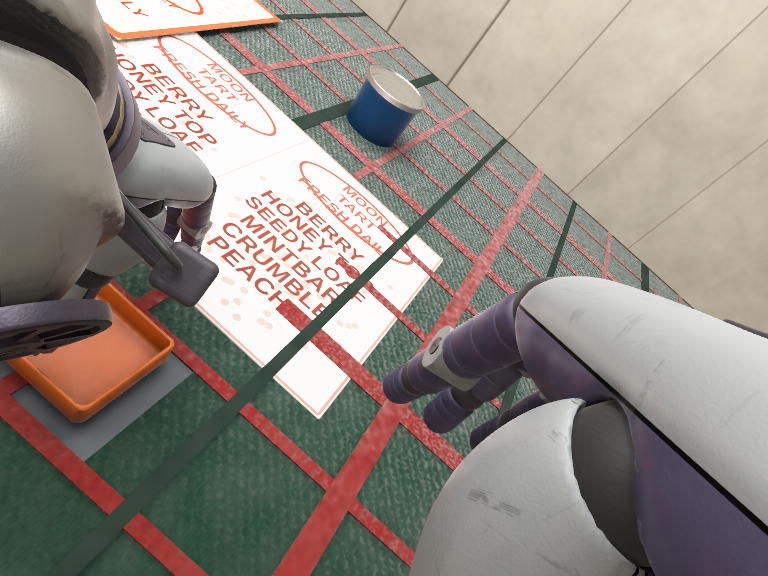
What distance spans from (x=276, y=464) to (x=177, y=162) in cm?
23.6

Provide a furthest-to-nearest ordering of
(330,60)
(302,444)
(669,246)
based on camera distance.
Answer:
(669,246), (330,60), (302,444)

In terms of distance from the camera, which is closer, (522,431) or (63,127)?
(522,431)

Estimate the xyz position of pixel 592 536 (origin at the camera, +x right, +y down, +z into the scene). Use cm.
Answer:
(2.9, 3.5, 7.1)

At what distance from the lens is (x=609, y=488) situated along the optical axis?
71 millimetres

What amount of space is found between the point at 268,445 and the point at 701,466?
37.0 centimetres

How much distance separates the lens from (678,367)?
0.234 ft

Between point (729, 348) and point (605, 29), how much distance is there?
183.9 cm

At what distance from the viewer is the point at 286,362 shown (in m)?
0.45

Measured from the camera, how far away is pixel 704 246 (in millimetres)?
1743

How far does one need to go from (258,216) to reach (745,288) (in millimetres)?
1852

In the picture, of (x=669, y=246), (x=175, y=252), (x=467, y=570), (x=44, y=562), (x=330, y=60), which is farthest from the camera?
(x=669, y=246)

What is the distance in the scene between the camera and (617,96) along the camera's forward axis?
1648mm

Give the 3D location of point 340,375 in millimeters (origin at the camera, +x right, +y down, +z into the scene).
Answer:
(-41, 82, 471)

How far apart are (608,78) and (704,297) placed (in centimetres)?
85.9

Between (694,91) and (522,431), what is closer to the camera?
(522,431)

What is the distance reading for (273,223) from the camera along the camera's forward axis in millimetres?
547

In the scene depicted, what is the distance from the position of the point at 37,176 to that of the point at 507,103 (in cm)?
188.9

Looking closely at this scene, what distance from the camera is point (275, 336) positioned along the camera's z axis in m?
0.46

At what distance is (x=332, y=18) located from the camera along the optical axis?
1041 millimetres

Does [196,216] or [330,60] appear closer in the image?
[196,216]

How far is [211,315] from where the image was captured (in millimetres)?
432

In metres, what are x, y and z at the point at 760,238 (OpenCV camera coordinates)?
(1.251, -0.165, 1.663)
